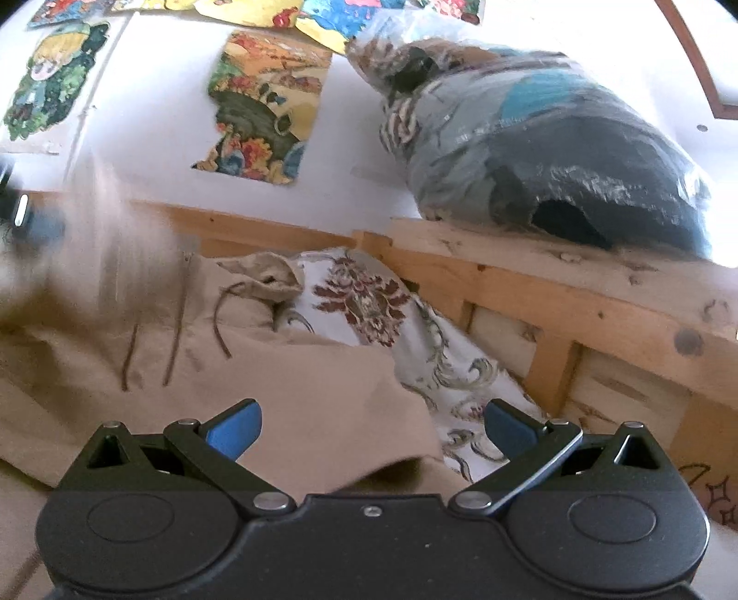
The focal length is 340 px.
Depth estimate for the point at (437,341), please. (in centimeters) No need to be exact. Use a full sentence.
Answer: Looking through the camera, the point at (437,341) is about 48 centimeters away.
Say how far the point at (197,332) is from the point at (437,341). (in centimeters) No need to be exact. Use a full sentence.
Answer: The distance from the point at (197,332) to the point at (437,341) is 32 centimeters.
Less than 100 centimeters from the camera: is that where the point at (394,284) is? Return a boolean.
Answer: true
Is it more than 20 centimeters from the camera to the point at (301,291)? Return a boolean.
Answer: true
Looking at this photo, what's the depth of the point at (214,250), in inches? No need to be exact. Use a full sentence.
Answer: The estimated depth of the point at (214,250) from the camera is 25 inches.
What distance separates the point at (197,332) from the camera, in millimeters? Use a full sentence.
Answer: From where the picture was taken, the point at (197,332) is about 353 millimeters away.
